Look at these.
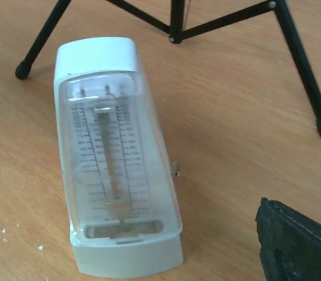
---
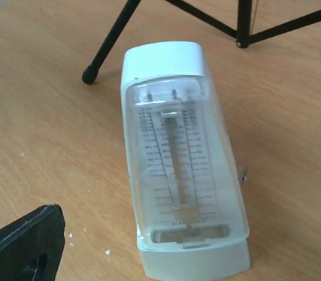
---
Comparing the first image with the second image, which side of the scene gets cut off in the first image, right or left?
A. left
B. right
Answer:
A.
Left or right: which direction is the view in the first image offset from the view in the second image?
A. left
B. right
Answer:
B.
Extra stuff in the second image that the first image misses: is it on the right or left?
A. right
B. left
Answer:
B.
